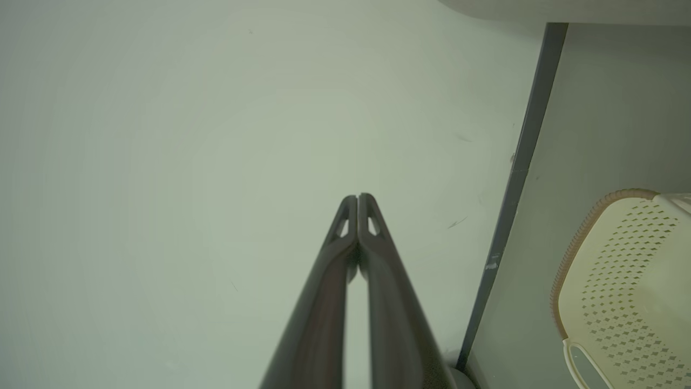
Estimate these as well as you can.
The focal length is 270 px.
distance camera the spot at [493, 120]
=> 60.5 cm.
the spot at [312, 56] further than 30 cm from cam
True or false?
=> True.
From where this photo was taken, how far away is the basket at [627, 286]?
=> 42.5 cm.
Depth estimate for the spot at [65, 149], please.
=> 50.3 cm.
